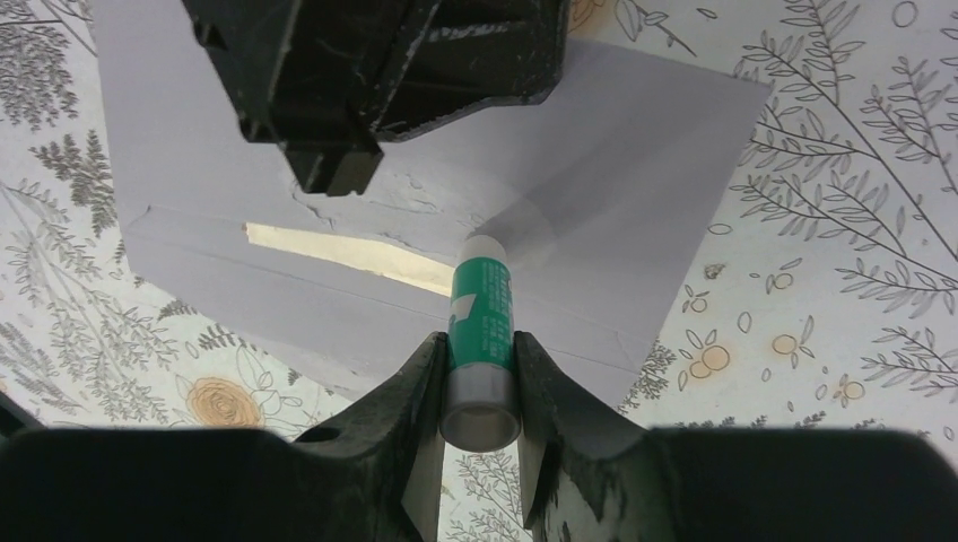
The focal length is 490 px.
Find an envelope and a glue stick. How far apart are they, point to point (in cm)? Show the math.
Envelope: pixel (583, 175), depth ~ 16.4 cm
Glue stick: pixel (480, 422), depth ~ 11.4 cm
Difference across the image ~ 7.6 cm
Depth difference = 16.4 - 11.4 = 5.0 cm
Straight-line distance = sqrt(difference across the image**2 + depth difference**2) = sqrt(7.6**2 + 5.0**2) = 9.1 cm
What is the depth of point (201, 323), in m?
0.222
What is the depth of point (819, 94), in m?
0.142
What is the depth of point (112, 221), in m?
0.205
